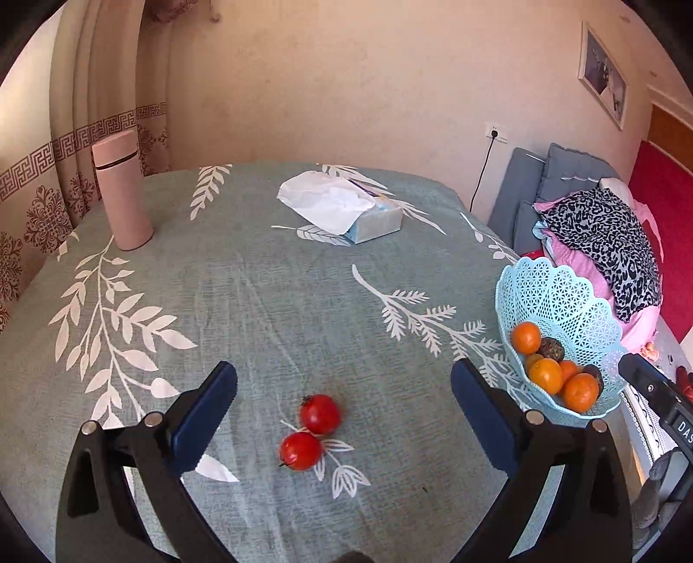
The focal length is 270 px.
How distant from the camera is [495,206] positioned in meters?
1.39

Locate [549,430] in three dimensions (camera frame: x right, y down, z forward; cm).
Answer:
(6.2, 4.3, 5.3)

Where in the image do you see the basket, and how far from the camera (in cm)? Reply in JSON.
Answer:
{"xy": [559, 299], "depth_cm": 28.1}

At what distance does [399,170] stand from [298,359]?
3.767ft

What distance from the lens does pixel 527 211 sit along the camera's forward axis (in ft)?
3.85

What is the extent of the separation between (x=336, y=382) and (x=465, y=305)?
0.19 m

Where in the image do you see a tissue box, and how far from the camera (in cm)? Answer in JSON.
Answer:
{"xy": [347, 208], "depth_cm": 32.5}

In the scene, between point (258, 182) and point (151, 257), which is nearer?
point (151, 257)

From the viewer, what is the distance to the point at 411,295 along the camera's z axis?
0.30 meters

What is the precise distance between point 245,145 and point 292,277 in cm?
88.7

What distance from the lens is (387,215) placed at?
0.36 m

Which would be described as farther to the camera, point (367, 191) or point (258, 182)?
point (258, 182)

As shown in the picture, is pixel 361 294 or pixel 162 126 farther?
pixel 162 126

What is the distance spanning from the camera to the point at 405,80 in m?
0.85

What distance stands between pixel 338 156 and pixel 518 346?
1.03 metres

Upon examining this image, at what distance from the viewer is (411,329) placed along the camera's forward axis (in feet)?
0.85

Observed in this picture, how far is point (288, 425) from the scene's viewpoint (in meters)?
0.18

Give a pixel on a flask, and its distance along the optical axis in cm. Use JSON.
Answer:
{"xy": [124, 191], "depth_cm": 23.8}

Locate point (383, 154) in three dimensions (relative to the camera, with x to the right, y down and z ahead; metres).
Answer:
(0.180, -0.588, 1.080)

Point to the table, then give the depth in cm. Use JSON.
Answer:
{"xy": [269, 303], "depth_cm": 26.1}

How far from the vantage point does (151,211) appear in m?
0.35
